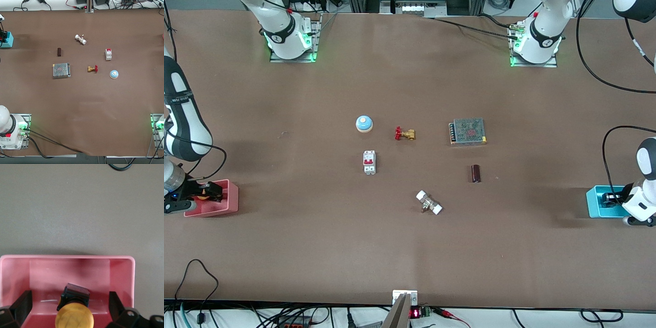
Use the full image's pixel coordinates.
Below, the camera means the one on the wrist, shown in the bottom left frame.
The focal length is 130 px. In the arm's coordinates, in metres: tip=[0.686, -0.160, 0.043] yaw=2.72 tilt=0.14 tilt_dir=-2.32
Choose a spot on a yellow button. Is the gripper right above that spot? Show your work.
Yellow button: at (74, 320)
Spot straight below the gripper: (71, 294)
Offset right in the image ≈ 0.003 m
Offset up in the image ≈ -0.014 m
Image right, in the arm's axes = (cos(yaw), sin(yaw)) = (cos(2.72), sin(2.72)) = (-0.912, 0.409)
Image up, in the arm's axes = (-sin(yaw), cos(yaw)) = (-0.409, -0.912)
Move = offset right × image right + offset up × image up = 0.003 × (-0.912, 0.409) + (-0.014) × (-0.409, -0.912) = (0.003, 0.014) m
Goal = tip + move = (0.686, -0.160) + (0.003, 0.014) = (0.689, -0.146) m
Length of the move = √(0.003² + 0.014²) = 0.014 m
Lined up (within 0.02 m)? 0.014 < 0.02, so yes
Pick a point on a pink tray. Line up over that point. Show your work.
Pink tray: at (66, 257)
Spot straight below the gripper: (71, 294)
Offset right in the image ≈ -0.006 m
Offset up in the image ≈ 0.047 m
Image right, in the arm's axes = (cos(yaw), sin(yaw)) = (cos(2.72), sin(2.72)) = (-0.912, 0.409)
Image up, in the arm's axes = (-sin(yaw), cos(yaw)) = (-0.409, -0.912)
Move = offset right × image right + offset up × image up = -0.006 × (-0.912, 0.409) + 0.047 × (-0.409, -0.912) = (-0.014, -0.045) m
Goal = tip + move = (0.686, -0.160) + (-0.014, -0.045) = (0.672, -0.205) m
Length of the move = √((-0.014)² + (-0.045)²) = 0.047 m
Lined up already (within 0.02 m)? 0.047 ≥ 0.02, so no
